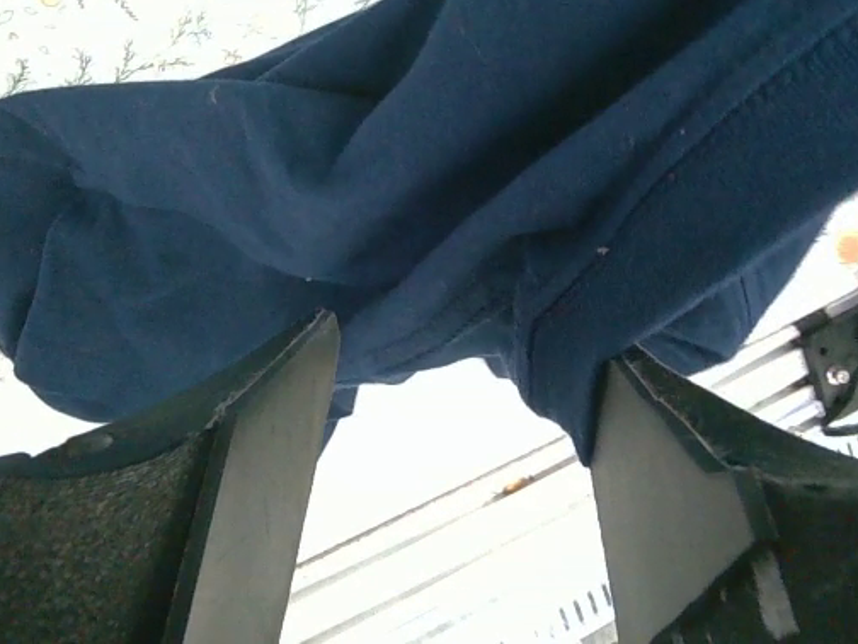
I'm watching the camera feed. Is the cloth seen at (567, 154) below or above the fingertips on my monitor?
Above
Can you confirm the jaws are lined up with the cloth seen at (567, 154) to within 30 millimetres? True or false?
False
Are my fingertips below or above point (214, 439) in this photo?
Above
